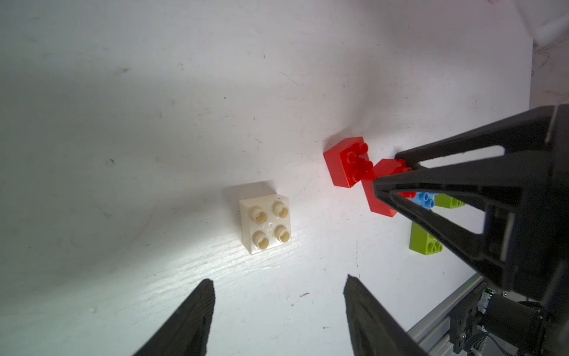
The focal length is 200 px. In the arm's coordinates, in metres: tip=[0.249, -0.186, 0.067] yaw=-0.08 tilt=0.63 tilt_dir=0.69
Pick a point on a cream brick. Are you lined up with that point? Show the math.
Cream brick: pixel (265, 223)
Where the gripper would land if lowered vertically: (253, 255)
Error right in the picture: about 0.007 m
Error up in the picture: about 0.020 m
Picture right, in the arm's axes = (cos(yaw), sin(yaw)) = (cos(-0.08), sin(-0.08)) = (0.997, -0.080)
Picture up, in the arm's axes = (-sin(yaw), cos(yaw)) = (0.080, 0.997)
Move = error right * picture right + error up * picture up = 0.007 * (0.997, -0.080) + 0.020 * (0.080, 0.997) = (0.009, 0.019) m
New position = tip + move = (0.249, -0.186) + (0.009, 0.019) = (0.258, -0.167) m
Length of the move = sqrt(0.009^2 + 0.019^2) = 0.021 m
Lined up (within 0.02 m)? 0.021 >= 0.02, so no
